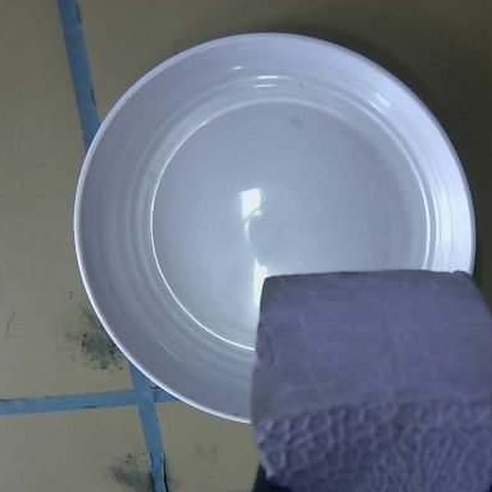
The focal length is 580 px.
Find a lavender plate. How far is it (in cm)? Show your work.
Location: (213, 199)
Opposite edges: (96, 314), (418, 99)
Size in the image = sqrt((418 - 96)^2 + (314 - 99)^2) = 387 px
Physical size: about 19.2 cm
Distance from the camera = focal length * physical size / size in the image = 580 * 19.2 / 387 = 28.8 cm
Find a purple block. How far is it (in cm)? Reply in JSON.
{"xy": [390, 391], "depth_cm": 11.8}
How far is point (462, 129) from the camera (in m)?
0.296
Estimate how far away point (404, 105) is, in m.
0.273
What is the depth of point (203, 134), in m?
0.294
